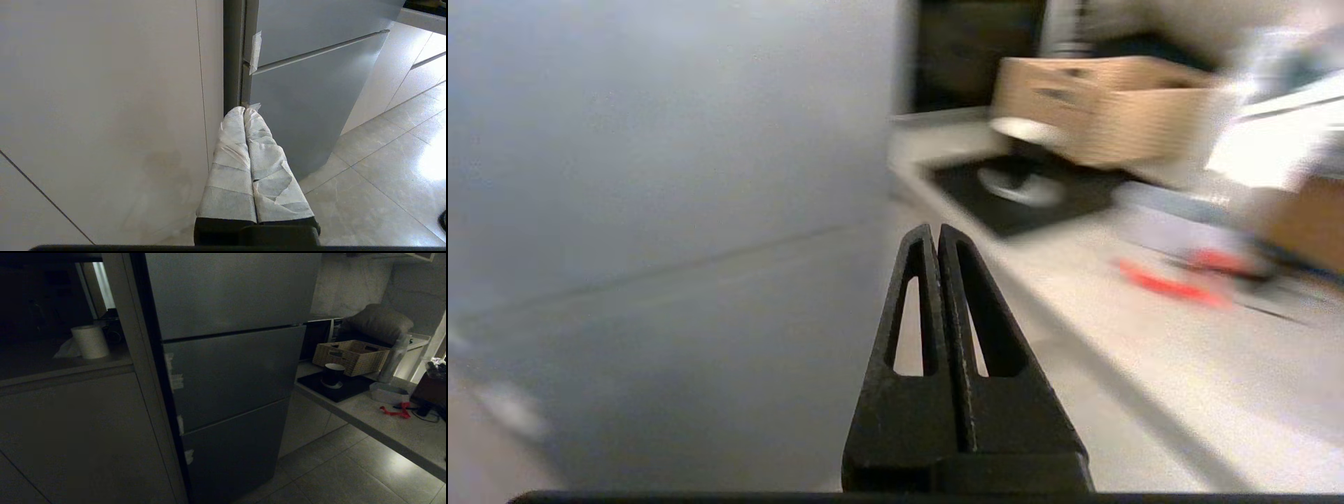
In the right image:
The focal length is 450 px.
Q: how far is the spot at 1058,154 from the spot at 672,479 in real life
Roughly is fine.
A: My estimate is 98 cm.
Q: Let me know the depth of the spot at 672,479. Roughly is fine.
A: 87 cm.
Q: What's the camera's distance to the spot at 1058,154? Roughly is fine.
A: The spot at 1058,154 sits about 88 cm away.
